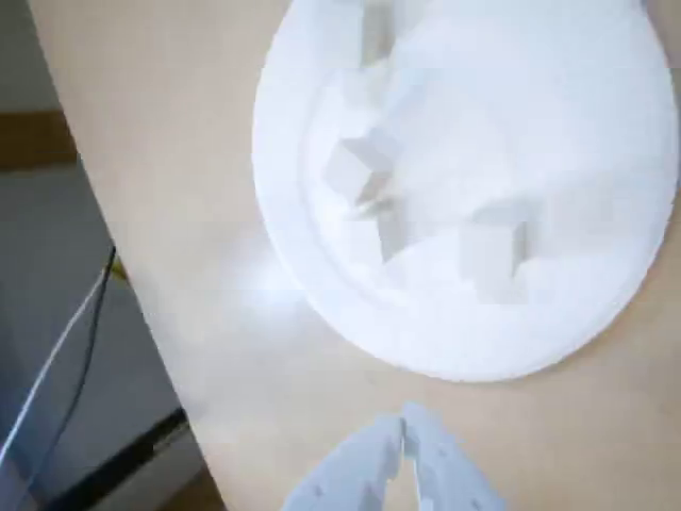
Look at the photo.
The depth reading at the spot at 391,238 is 19.3 cm.
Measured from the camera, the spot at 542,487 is 19.8 cm away.
